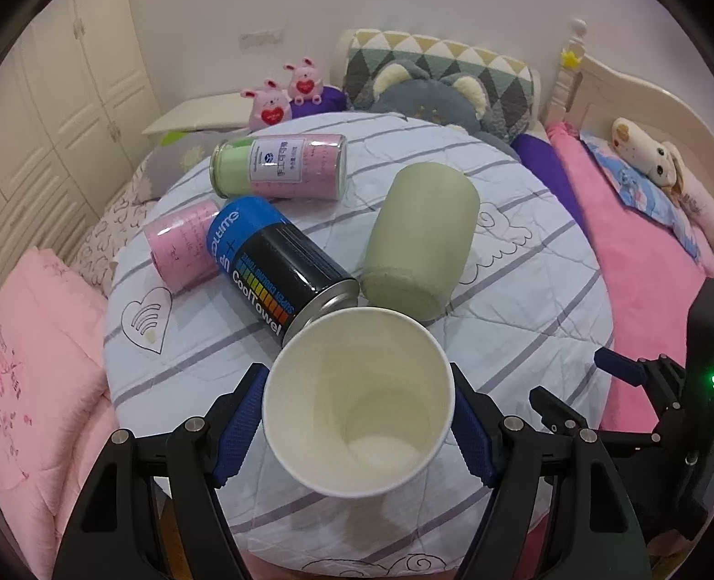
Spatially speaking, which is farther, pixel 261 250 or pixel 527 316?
pixel 527 316

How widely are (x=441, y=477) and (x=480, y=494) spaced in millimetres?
32

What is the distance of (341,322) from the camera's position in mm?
116

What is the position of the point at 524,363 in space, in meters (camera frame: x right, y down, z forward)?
(0.129, 0.056, 0.184)

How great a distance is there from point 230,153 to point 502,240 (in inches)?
10.99

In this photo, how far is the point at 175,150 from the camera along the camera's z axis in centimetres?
87.2

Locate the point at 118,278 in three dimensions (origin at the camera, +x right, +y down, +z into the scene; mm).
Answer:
(-258, -14, 225)

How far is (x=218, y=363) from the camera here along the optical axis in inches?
7.25

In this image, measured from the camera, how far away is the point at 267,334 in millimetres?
198

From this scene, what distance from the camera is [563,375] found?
17.6 centimetres

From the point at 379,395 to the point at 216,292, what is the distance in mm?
162

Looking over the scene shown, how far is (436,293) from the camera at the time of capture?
16.7cm

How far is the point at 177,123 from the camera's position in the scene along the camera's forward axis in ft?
3.261

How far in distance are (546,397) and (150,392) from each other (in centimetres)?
28.6

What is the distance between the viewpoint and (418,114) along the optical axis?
2.305 feet

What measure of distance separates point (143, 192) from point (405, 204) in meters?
1.251

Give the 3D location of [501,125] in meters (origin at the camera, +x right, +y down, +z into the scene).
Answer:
(0.481, -0.546, 0.728)

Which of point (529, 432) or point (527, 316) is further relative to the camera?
point (527, 316)

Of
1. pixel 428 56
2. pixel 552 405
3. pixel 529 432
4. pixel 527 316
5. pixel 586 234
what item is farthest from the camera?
pixel 428 56

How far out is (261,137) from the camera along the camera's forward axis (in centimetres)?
23.6

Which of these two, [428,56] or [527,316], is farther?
[428,56]

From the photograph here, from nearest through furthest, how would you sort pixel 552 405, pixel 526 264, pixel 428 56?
pixel 552 405 < pixel 526 264 < pixel 428 56

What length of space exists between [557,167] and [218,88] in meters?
1.634
